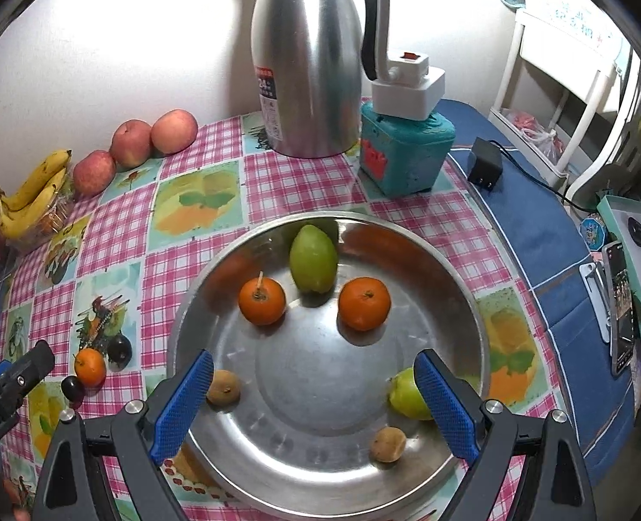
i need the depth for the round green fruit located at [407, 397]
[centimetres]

14.8 centimetres

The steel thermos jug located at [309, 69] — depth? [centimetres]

21.9 centimetres

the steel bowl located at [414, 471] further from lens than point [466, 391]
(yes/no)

yes

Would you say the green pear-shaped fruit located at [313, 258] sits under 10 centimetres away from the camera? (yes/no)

no

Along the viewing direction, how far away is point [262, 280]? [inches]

7.6 inches

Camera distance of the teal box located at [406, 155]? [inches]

8.6 inches

